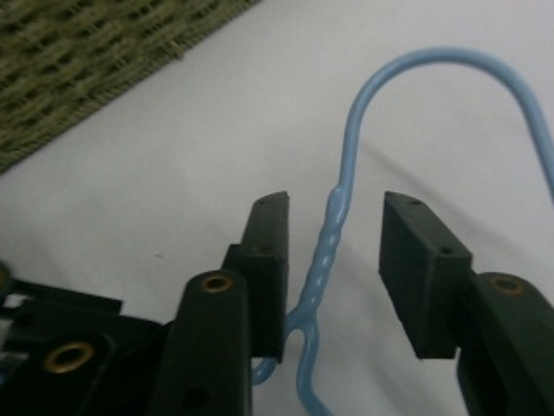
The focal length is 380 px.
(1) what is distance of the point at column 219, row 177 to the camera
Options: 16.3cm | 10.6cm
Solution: 16.3cm
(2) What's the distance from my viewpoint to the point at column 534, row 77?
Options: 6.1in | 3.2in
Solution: 6.1in
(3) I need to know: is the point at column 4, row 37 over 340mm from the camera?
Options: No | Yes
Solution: No
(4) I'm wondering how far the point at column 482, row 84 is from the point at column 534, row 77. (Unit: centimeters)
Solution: 2.2cm
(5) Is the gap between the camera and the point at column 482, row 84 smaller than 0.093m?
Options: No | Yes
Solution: No
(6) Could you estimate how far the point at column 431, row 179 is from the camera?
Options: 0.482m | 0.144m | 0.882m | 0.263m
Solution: 0.144m
